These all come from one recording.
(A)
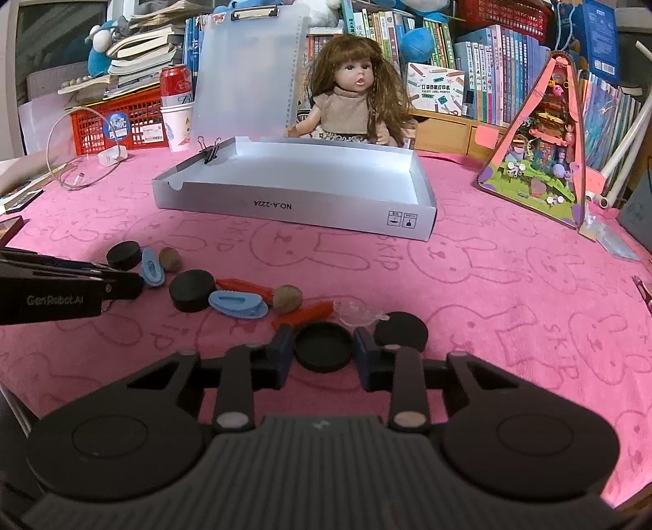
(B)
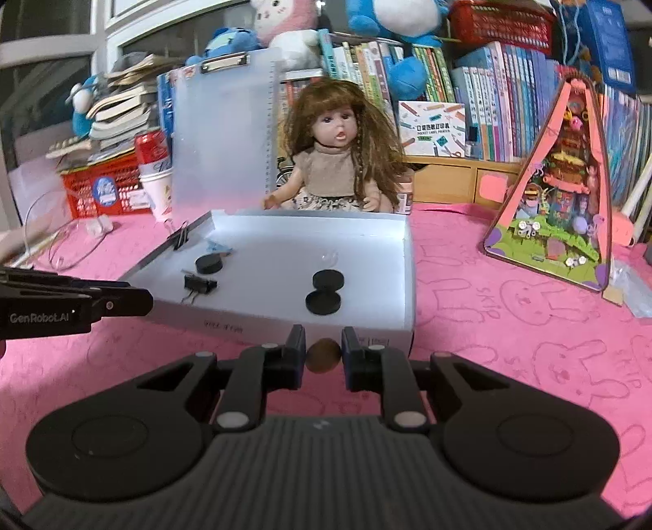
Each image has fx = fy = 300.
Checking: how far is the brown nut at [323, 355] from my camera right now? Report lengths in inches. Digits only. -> 5.6
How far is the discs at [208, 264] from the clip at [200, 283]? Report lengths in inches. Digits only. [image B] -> 1.8
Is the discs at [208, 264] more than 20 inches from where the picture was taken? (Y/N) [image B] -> N
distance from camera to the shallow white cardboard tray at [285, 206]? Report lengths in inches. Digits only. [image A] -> 11.2
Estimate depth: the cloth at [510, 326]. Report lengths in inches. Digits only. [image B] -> 9.6
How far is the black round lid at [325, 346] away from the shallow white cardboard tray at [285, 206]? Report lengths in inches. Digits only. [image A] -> 6.1
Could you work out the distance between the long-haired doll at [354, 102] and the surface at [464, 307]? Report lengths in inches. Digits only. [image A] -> 16.2
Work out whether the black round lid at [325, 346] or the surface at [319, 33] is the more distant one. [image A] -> surface at [319, 33]
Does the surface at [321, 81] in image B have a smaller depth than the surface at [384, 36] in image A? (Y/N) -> Y
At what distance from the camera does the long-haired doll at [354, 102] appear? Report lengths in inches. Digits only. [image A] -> 18.8
